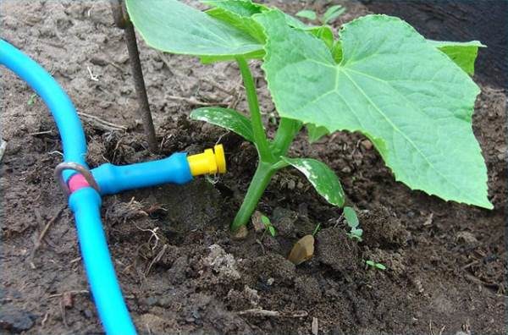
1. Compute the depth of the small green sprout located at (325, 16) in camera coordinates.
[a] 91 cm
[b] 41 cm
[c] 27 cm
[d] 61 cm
[d]
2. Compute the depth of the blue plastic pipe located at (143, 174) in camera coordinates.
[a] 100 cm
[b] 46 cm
[b]
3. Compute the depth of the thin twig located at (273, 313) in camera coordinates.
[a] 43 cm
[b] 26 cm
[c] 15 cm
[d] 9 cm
[a]
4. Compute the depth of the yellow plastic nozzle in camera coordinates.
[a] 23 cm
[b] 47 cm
[b]
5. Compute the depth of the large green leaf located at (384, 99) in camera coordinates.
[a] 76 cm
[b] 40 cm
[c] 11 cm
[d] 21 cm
[b]
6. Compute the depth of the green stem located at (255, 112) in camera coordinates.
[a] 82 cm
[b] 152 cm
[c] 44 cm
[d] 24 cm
[c]
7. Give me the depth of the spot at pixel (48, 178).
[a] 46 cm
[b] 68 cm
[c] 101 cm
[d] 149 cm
[a]
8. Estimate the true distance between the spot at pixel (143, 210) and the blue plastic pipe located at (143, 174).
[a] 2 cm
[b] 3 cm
[a]
